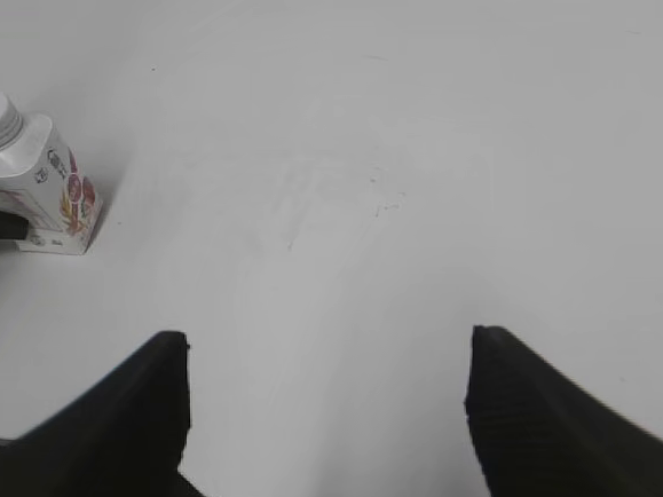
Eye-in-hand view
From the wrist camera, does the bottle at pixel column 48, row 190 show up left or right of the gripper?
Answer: left
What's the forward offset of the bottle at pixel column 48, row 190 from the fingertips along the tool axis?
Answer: approx. 27.4 centimetres
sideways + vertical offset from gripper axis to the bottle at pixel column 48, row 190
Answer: left by 18.7 centimetres, down by 4.7 centimetres
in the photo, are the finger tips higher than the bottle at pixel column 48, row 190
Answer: no
